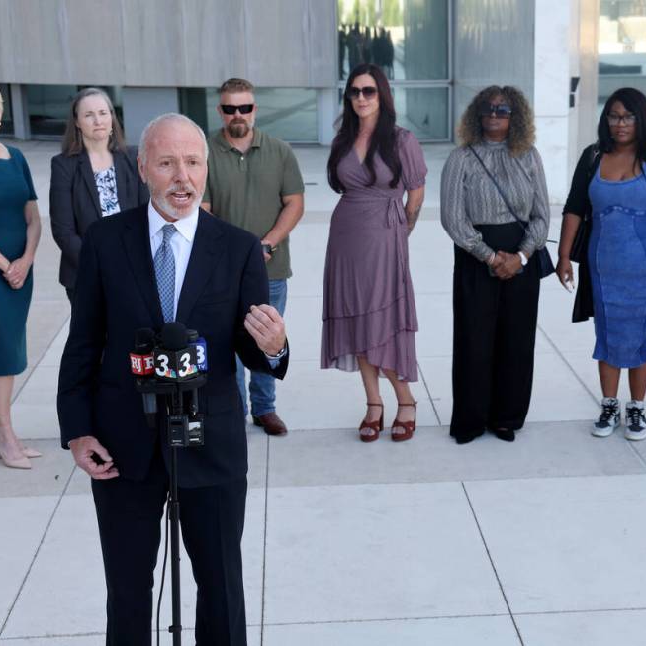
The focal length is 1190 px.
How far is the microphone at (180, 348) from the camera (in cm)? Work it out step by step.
Edges: (179, 322), (179, 382)
Physical size across the view ~ 14.5 cm
Size in the image = 382 - 322 = 60 px
Distance = focal length * physical size / size in the image = 1190 * 14.5 / 60 = 287.6 cm
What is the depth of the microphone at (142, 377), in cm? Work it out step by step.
Edges: (145, 328), (150, 425)
Physical size across the view ~ 23.8 cm
Size in the image = sqrt((150 - 145)**2 + (425 - 328)**2) = 97 px
Distance = focal length * physical size / size in the image = 1190 * 23.8 / 97 = 292.0 cm
